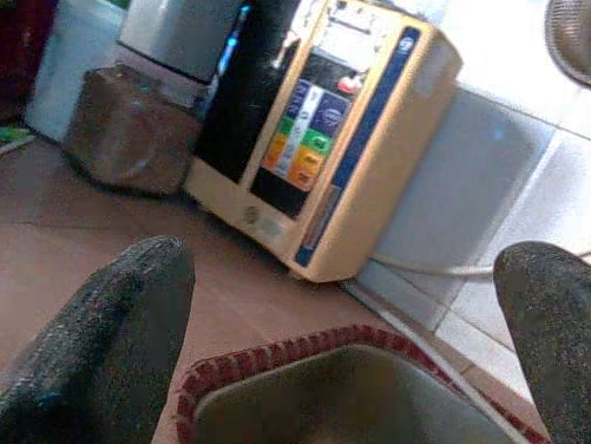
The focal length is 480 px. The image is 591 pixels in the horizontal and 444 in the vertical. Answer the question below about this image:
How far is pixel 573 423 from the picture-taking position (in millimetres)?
75

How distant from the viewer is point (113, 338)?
0.064 meters

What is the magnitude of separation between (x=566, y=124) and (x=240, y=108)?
14.12 inches

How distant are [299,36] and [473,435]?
43.5cm

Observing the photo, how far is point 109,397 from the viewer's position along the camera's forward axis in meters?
0.063

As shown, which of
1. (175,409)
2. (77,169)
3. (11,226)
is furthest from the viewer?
(77,169)

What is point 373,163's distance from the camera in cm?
45.4

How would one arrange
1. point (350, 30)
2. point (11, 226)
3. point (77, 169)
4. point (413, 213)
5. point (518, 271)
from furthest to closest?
point (413, 213) → point (77, 169) → point (350, 30) → point (11, 226) → point (518, 271)

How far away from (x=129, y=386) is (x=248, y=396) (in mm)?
293

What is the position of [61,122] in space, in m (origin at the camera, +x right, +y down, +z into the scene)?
(-0.279, -0.119, 0.567)

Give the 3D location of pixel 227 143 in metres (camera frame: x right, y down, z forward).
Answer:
(-0.078, -0.089, 0.539)

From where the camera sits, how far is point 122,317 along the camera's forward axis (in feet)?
0.221

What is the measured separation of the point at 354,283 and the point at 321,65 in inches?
10.22

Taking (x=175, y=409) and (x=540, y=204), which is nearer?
(x=175, y=409)

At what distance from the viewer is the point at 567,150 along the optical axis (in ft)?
1.669

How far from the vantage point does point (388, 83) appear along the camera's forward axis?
0.443m

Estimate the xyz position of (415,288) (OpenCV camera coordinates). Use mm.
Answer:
(148, 82, 580)

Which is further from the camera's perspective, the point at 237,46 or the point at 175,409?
the point at 237,46

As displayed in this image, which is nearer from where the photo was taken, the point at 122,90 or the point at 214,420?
the point at 214,420

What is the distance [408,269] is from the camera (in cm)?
58.6

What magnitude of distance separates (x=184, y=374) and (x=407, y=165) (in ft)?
1.107

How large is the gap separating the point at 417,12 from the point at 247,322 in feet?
1.535

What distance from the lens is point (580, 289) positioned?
0.251ft
